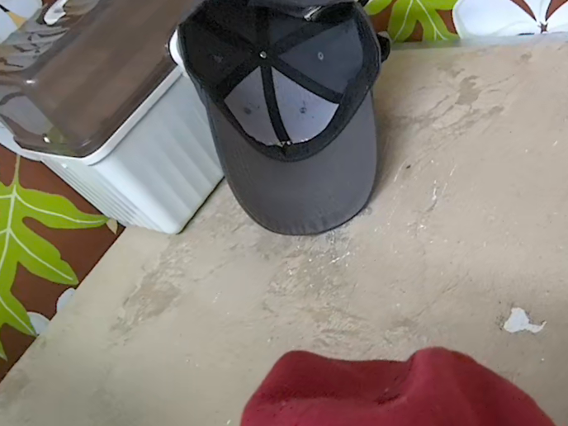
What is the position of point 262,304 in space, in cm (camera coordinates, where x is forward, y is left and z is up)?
(55.7, 1.8, -8.5)

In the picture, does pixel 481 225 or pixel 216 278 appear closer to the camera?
pixel 481 225

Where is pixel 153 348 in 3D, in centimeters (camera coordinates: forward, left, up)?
(60.0, 12.8, -13.3)

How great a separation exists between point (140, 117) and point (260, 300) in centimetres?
23.1

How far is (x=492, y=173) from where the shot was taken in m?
0.502

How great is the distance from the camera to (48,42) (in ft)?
2.054

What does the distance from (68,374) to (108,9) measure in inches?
14.16

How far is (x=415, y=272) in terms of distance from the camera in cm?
47.5

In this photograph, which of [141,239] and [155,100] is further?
[141,239]

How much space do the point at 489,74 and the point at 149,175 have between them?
1.283 ft

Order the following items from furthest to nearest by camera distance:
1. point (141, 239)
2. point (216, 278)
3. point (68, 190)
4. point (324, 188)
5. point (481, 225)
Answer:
point (68, 190) → point (141, 239) → point (216, 278) → point (324, 188) → point (481, 225)

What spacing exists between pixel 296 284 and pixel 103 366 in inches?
9.16

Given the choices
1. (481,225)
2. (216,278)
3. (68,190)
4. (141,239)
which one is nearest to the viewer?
(481,225)

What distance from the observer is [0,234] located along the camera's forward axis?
0.755m

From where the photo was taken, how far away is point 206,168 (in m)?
0.721

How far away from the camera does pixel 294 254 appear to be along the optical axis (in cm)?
57.8

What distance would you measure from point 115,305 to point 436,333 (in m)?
0.408

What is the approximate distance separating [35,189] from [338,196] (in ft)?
1.353

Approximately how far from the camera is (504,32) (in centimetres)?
67.0

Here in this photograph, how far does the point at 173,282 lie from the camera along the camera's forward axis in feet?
2.155

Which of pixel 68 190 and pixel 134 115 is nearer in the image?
pixel 134 115

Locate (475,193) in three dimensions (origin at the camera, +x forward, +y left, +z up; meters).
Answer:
(0.498, -0.178, 0.017)

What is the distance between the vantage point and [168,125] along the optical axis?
67.5cm
